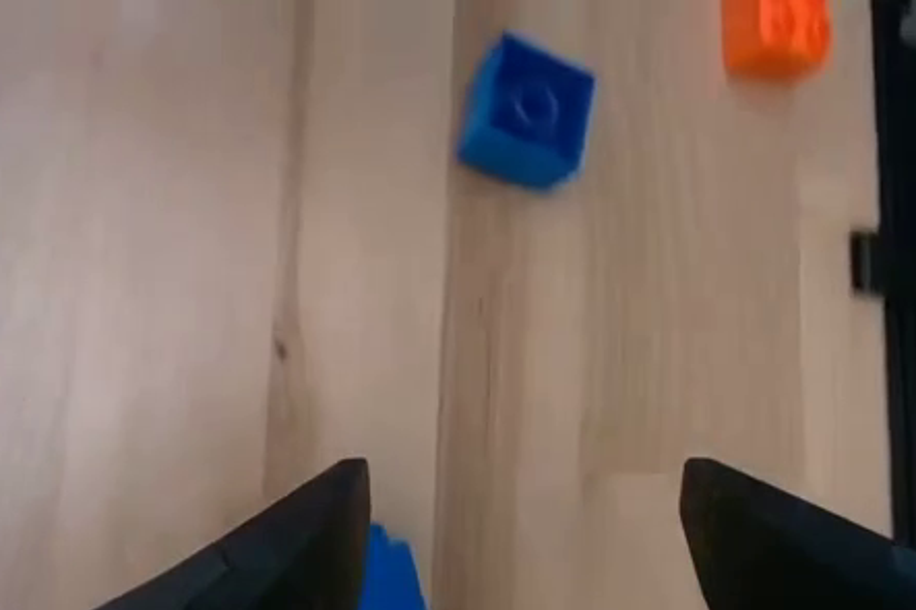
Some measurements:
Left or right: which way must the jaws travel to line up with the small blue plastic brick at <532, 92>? Right
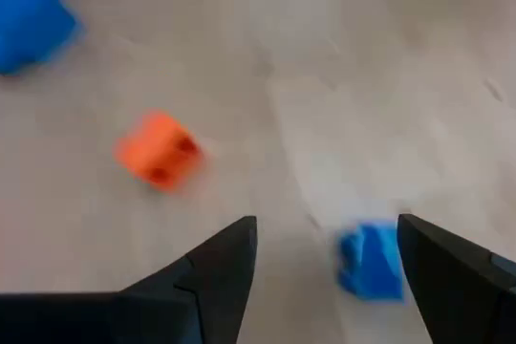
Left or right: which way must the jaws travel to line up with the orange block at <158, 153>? Left
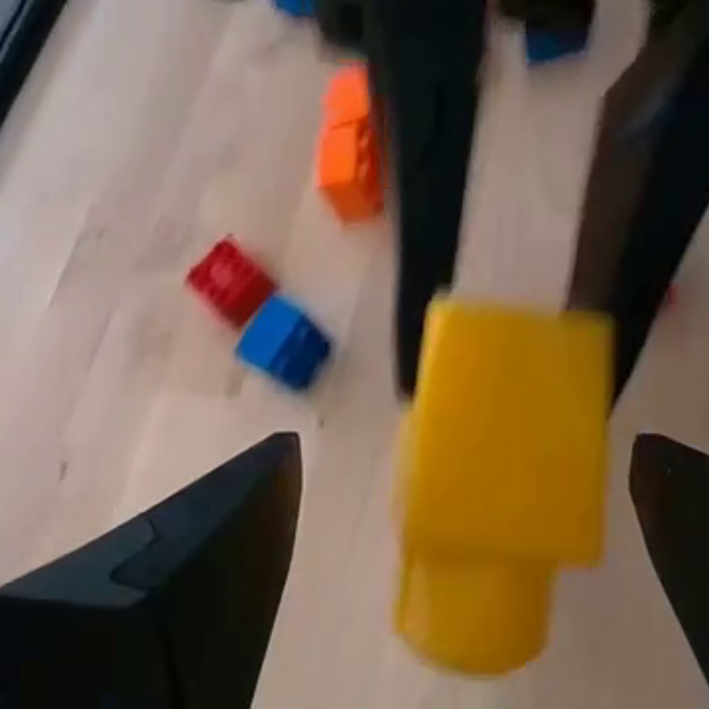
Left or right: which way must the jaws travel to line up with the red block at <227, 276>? Left
